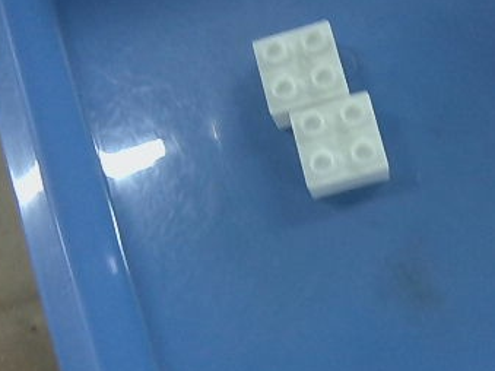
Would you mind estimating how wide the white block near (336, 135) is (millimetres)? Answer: 31 mm wide.
